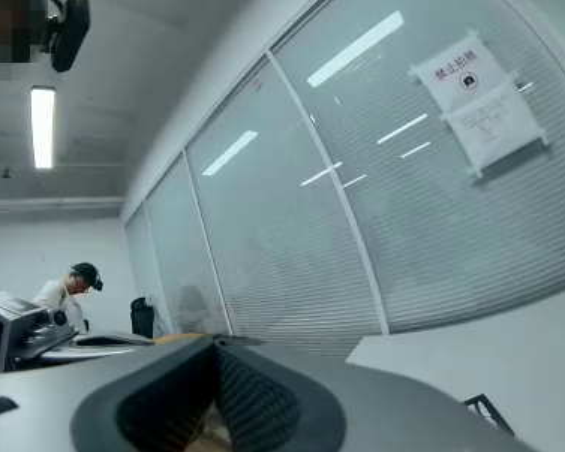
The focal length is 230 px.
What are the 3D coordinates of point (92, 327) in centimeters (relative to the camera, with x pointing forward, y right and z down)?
(230.0, -259.4, 151.1)

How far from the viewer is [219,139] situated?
1.563m

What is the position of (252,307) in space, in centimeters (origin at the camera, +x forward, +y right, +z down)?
(148.4, -18.5, 55.4)

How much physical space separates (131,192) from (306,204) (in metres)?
2.779

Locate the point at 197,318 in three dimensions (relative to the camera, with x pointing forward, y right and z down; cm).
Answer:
(191.5, -75.8, 87.5)

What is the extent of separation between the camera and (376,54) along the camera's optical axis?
895mm

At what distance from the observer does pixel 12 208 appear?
1.692 meters

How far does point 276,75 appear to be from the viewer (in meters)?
1.222

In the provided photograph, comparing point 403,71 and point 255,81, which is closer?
point 403,71

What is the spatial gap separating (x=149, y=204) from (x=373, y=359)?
262.1 centimetres

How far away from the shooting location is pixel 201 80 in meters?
1.612

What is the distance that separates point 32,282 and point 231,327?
308.2cm

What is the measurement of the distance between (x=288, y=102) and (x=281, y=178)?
1.425 feet

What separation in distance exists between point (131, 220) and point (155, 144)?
1.363m

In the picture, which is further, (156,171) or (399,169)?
(156,171)

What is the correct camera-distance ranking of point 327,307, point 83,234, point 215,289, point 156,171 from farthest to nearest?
point 83,234 > point 156,171 > point 215,289 > point 327,307

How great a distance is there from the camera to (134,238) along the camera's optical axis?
2.805 m

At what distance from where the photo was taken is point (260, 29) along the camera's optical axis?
48.10 inches

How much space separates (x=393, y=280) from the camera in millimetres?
975

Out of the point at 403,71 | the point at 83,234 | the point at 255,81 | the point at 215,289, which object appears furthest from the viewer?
the point at 83,234

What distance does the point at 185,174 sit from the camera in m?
1.867

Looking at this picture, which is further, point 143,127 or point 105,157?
point 105,157

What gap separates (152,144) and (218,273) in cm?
174.9
